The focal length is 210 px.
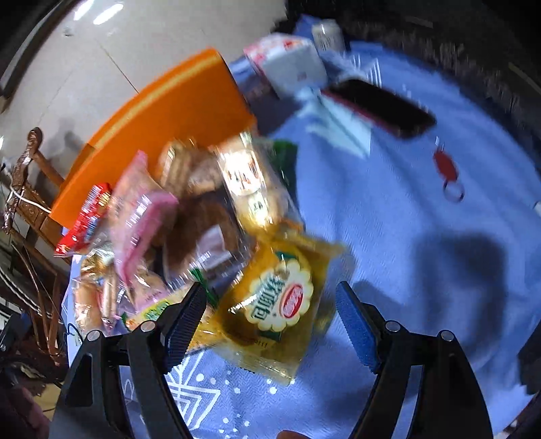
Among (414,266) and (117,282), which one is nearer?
(414,266)

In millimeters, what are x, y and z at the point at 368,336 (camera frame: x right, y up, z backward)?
(38, -42, -68)

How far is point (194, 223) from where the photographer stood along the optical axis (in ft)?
0.57

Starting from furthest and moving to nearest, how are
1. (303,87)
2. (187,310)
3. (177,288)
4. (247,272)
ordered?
(303,87)
(177,288)
(247,272)
(187,310)

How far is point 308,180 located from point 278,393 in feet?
0.57

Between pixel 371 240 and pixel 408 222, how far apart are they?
3.5 cm

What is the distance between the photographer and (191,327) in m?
0.09

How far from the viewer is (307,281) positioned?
106 mm

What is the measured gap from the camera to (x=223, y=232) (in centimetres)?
16.1

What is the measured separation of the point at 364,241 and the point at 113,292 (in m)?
0.24

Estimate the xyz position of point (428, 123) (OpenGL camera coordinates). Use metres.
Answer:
(0.179, 0.122, -0.166)

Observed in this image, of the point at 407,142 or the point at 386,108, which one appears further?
the point at 386,108

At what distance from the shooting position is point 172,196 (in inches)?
5.19

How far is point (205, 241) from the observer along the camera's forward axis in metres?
0.16

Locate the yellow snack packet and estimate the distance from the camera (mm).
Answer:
[273,307], 103 mm

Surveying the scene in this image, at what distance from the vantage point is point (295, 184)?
0.18m

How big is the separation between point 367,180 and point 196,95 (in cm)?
17.6

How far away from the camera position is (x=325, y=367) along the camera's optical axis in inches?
4.43

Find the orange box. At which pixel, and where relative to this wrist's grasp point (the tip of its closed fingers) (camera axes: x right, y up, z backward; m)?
(162,111), offset (-0.108, 0.152, -0.030)
